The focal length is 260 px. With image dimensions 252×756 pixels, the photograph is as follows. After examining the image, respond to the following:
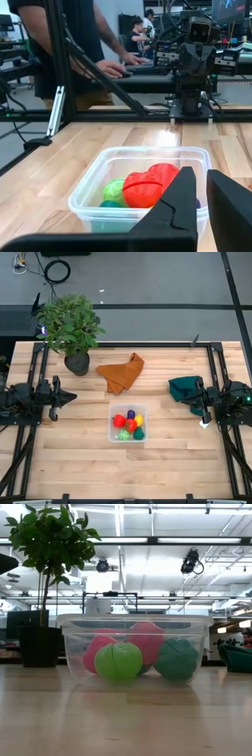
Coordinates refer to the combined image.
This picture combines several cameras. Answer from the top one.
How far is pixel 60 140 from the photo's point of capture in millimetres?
685

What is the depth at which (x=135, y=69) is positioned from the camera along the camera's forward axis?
1.246 metres

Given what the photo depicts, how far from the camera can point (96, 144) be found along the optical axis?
25.32 inches

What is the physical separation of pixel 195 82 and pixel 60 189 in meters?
0.443

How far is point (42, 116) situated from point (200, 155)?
59.1 cm

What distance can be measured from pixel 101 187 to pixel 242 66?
2.838 feet

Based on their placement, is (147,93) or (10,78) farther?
(147,93)

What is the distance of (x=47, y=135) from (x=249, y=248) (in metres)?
0.701

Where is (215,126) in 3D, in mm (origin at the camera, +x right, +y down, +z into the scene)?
(247, 1, 691)

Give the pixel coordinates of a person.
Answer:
[35, 24]

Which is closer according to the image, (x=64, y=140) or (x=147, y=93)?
(x=64, y=140)

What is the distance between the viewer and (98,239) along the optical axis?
0.120 ft

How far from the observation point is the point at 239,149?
0.543 m

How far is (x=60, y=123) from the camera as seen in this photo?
810 mm

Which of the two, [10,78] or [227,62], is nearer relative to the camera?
[227,62]

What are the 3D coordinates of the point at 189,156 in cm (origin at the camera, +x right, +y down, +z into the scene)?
(10.0, 4.8, 40.3)

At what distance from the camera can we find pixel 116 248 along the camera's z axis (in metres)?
0.037

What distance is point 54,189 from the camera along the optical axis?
0.466m
